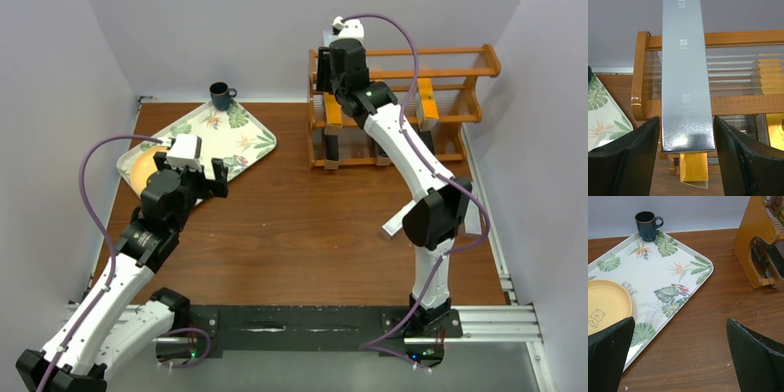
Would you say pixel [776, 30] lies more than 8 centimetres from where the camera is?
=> yes
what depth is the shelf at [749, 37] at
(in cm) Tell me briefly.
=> Approximately 19.0 centimetres.
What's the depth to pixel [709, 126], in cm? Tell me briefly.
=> Roughly 11.3 centimetres from the viewpoint.
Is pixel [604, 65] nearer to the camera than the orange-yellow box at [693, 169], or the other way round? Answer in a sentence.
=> The orange-yellow box at [693, 169] is closer to the camera.
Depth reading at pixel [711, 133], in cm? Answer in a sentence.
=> It's about 11.2 centimetres away.
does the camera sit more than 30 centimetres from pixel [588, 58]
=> yes
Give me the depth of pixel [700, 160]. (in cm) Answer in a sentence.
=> The depth is 22.7 centimetres.
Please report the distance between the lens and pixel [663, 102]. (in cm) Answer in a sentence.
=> Pixel [663, 102] sits about 12.1 centimetres away.
